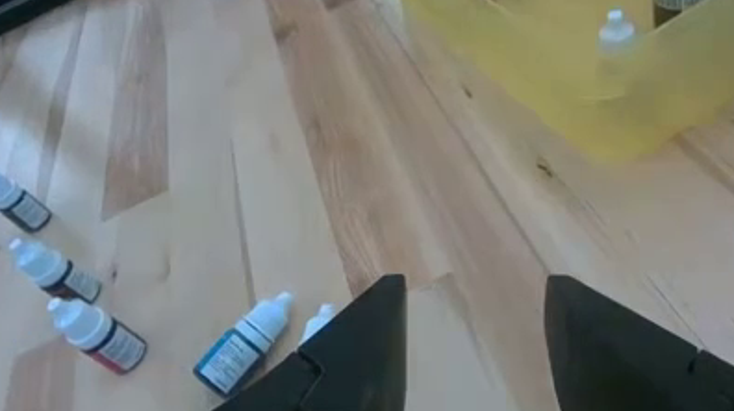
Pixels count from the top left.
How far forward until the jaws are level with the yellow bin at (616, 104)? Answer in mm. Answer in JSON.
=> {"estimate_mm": 135}
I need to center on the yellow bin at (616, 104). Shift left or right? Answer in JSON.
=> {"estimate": "right"}
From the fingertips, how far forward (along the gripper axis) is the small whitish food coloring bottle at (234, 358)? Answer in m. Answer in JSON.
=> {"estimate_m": 0.107}
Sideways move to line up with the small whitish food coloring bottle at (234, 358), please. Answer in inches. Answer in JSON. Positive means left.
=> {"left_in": 3.4}
